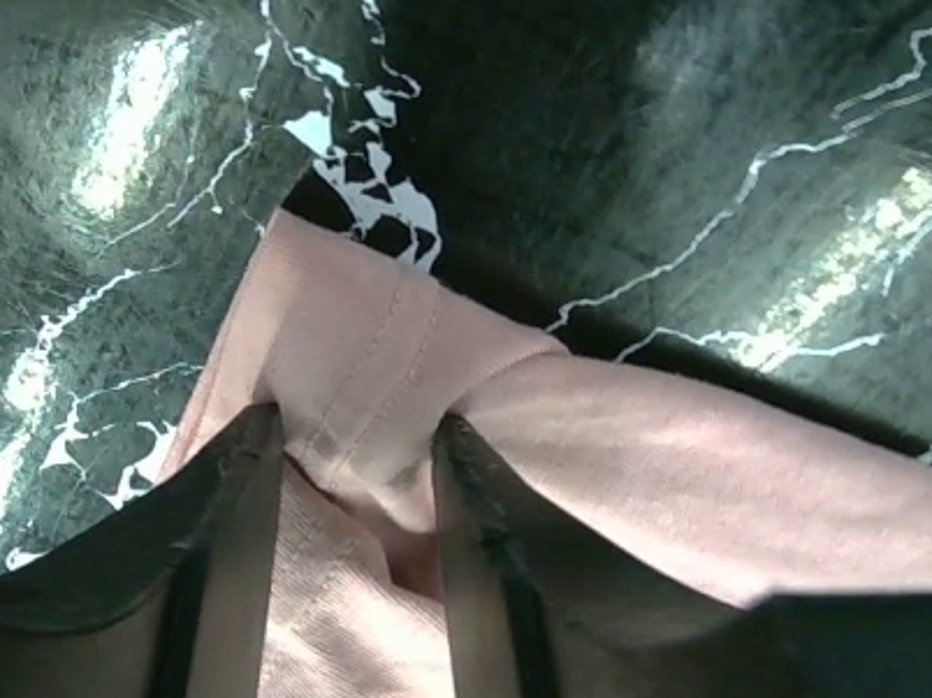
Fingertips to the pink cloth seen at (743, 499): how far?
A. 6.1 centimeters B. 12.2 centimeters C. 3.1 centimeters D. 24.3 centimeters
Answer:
A.
